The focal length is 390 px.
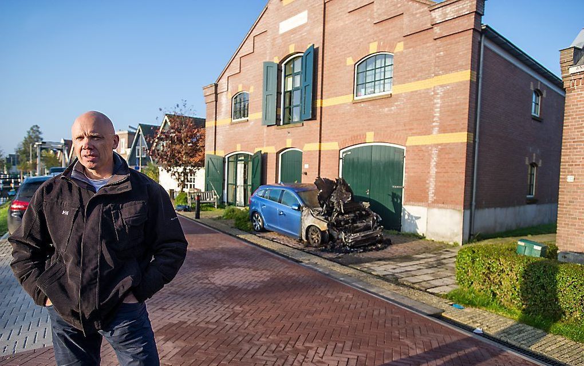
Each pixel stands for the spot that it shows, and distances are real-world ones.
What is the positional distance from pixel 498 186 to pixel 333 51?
7389mm

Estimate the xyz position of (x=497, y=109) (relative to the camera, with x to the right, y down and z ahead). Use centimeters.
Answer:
(629, -225, 1177)

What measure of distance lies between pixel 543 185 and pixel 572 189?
30.8ft

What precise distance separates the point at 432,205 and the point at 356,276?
4895 mm

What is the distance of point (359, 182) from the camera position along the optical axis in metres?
13.1

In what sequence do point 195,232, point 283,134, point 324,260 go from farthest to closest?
point 283,134
point 195,232
point 324,260

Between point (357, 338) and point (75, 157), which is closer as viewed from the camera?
point (75, 157)

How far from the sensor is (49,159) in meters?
47.9

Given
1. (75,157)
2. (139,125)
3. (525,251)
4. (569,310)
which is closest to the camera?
(75,157)

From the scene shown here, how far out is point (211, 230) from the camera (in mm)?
12305

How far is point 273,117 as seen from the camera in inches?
655

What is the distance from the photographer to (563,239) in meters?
7.22

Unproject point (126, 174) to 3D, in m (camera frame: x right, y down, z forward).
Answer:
(-1.00, -0.05, 2.32)

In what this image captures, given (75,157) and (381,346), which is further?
(381,346)

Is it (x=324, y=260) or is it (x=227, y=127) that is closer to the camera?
(x=324, y=260)

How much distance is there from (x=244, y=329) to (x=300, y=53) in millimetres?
13458

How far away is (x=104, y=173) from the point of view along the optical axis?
2.39m

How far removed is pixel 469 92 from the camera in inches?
411

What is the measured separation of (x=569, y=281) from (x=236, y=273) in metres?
5.09

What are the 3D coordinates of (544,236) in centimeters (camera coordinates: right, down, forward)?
(828, 174, 1264)

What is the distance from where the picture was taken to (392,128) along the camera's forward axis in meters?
12.1

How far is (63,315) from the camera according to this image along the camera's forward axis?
215cm

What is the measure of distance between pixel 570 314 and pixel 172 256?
5159 mm
